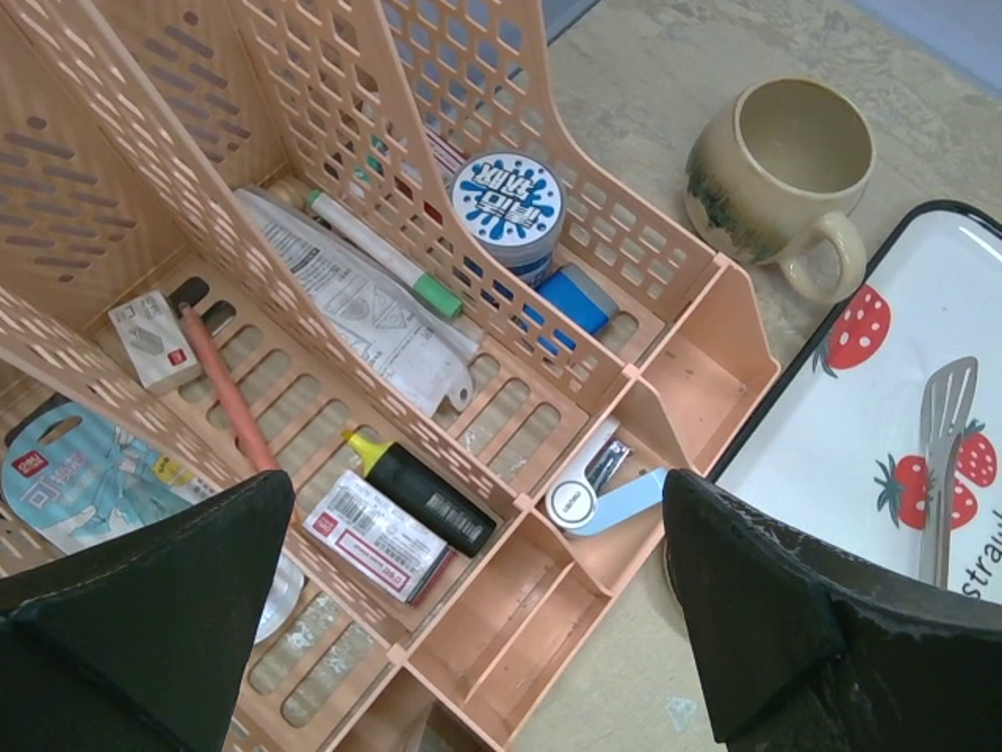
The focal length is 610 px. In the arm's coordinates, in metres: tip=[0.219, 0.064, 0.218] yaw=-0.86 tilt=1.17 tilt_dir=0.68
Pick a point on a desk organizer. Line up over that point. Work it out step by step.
Desk organizer: at (147, 108)
Where the gripper would land: (465, 545)
Gap right in the image ≈ -0.101 m
Gap up in the image ≈ 0.114 m
Image right, in the arm's axes = (cos(yaw), sin(yaw)) = (cos(-0.86), sin(-0.86)) = (0.652, -0.758)
Image up, in the arm's axes = (-sin(yaw), cos(yaw)) = (0.758, 0.652)
Move = gap right · image right + gap up · image up = -0.101 · (0.652, -0.758) + 0.114 · (0.758, 0.652) = (0.021, 0.151) m
New position = tip + move = (0.219, 0.064) + (0.021, 0.151) = (0.240, 0.215) m
Distance to move = √(0.021² + 0.151²) = 0.152 m
Lined up before moving (within 0.02 m)? 0.152 ≥ 0.02, so no
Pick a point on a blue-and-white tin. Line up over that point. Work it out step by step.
Blue-and-white tin: at (506, 196)
Where the gripper would land: (465, 545)
Gap right in the image ≈ 0.017 m
Gap up in the image ≈ 0.176 m
Image right, in the arm's axes = (cos(yaw), sin(yaw)) = (cos(-0.86), sin(-0.86)) = (0.652, -0.758)
Image up, in the arm's axes = (-sin(yaw), cos(yaw)) = (0.758, 0.652)
Move = gap right · image right + gap up · image up = 0.017 · (0.652, -0.758) + 0.176 · (0.758, 0.652) = (0.144, 0.102) m
New position = tip + move = (0.219, 0.064) + (0.144, 0.102) = (0.363, 0.166) m
Distance to move = √(0.144² + 0.102²) = 0.176 m
Lined up before moving (within 0.02 m)? 0.176 ≥ 0.02, so no
